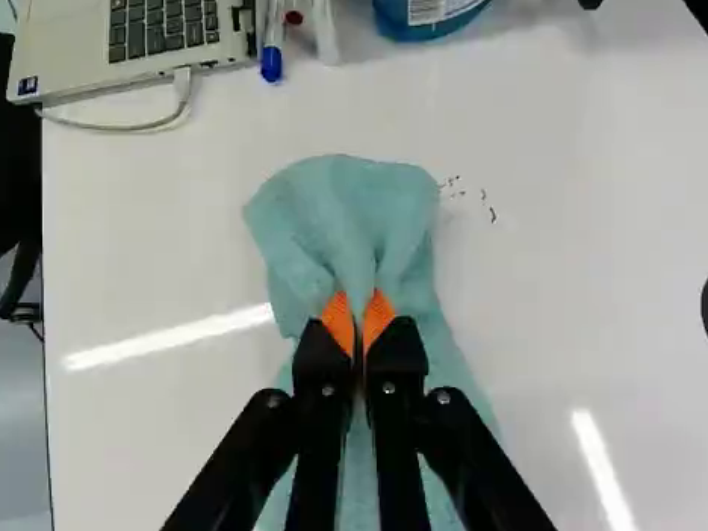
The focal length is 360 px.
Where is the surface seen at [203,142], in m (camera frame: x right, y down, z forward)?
(-0.129, -0.105, 0.305)

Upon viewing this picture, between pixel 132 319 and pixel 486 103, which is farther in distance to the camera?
pixel 486 103

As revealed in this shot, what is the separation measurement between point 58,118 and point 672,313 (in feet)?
1.699

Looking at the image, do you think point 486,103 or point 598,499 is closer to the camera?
point 598,499

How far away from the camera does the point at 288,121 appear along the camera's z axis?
1.003 feet

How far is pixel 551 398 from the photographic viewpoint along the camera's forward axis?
0.794 feet

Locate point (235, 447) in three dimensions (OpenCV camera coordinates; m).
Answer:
(-0.035, 0.054, 0.111)

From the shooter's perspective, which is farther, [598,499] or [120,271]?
[120,271]

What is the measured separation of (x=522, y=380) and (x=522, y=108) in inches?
8.58

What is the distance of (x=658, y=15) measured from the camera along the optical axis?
309 mm

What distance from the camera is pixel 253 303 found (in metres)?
0.270

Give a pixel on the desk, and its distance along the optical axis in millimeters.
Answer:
(587, 215), 270 millimeters

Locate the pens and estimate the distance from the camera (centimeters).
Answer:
[273,44], 31.1 centimeters

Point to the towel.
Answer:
[342, 221]

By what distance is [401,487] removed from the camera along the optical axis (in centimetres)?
9.9

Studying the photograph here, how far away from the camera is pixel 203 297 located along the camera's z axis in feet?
0.897

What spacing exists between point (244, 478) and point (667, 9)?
48.5 cm

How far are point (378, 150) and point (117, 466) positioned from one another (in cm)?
29.3

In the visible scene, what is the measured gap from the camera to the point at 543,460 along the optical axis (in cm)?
23.4

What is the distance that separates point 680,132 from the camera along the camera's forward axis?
28.1 cm
